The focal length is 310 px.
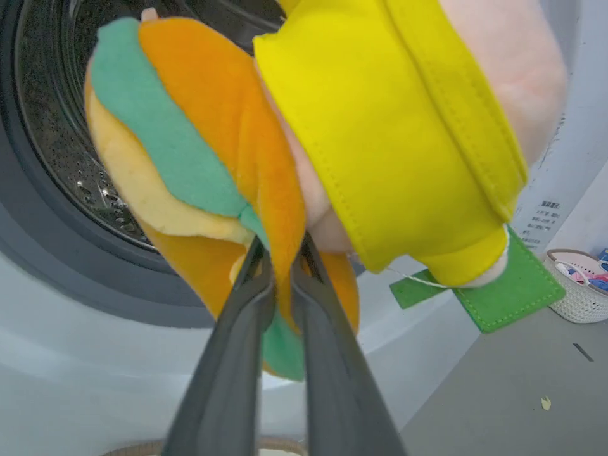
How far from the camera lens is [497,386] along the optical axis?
0.731 meters

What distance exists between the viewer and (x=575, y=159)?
239 millimetres

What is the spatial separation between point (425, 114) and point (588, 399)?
105.5cm

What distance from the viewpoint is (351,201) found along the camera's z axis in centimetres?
9.1

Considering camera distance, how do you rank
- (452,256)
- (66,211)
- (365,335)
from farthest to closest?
(365,335) → (66,211) → (452,256)

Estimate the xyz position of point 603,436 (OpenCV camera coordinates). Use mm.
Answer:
(665, 464, 680)

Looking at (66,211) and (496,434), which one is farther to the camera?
(496,434)

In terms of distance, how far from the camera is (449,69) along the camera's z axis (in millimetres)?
81

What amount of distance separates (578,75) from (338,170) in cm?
22.2

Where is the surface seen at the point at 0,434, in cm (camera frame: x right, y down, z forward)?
(-30.8, 21.2, 28.4)

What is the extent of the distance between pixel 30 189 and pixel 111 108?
0.207 metres

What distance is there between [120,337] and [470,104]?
12.18 inches

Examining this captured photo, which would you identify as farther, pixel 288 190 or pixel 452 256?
pixel 452 256

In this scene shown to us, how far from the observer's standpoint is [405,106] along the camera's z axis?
0.085 metres

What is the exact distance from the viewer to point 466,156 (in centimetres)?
8.7

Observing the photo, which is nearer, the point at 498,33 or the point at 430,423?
the point at 498,33

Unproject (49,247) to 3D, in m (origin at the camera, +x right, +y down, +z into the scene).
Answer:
(-0.191, 0.015, 0.217)

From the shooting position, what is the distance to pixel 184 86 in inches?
3.35

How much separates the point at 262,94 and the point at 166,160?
0.034 meters

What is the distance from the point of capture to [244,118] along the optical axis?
0.283 ft

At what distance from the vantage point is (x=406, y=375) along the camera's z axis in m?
0.357

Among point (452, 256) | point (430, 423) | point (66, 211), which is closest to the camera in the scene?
point (452, 256)

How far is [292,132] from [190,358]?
28.3cm
